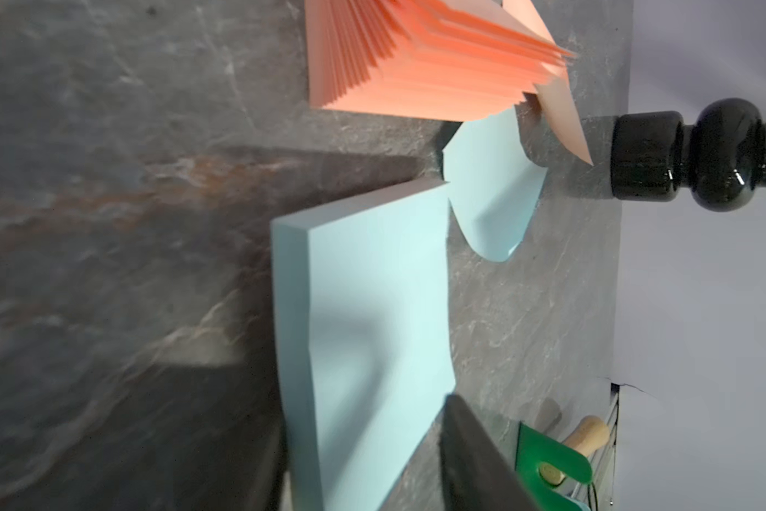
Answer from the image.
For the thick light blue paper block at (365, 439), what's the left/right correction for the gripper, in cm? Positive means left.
-0.3

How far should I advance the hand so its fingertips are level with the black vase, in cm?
26.0

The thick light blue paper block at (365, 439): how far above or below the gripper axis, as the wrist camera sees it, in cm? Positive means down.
0.4

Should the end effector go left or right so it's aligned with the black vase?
right

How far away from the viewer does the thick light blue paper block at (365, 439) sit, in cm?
9.4

